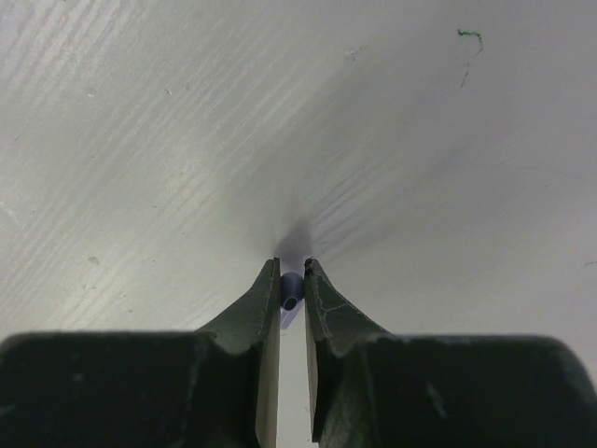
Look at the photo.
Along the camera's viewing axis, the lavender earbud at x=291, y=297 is 14.4 cm out.
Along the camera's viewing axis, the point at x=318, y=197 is 14.1 cm out.
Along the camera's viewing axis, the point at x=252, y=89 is 11.6 cm out.
